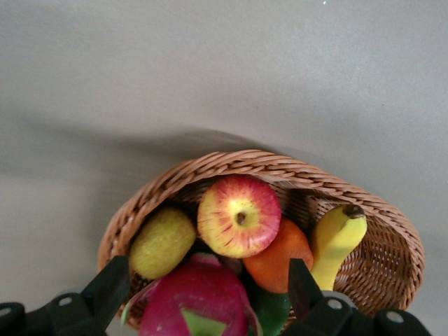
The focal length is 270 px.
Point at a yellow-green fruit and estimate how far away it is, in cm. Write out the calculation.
Location: (161, 242)
Edge pixels: (139, 275), (184, 212)
Span in the image = √((184 - 139)² + (275 - 212)²) = 77 px
True span ≈ 6.5 cm
Distance from the camera = focal length × true span / span in the image = 270 × 6.5 / 77 = 22.8 cm
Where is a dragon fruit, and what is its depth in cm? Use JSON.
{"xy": [200, 297], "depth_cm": 22.1}
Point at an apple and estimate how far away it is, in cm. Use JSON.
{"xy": [239, 216], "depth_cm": 21.4}
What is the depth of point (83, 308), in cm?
10.0
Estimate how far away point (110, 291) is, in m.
0.126
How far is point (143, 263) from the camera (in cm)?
22.5
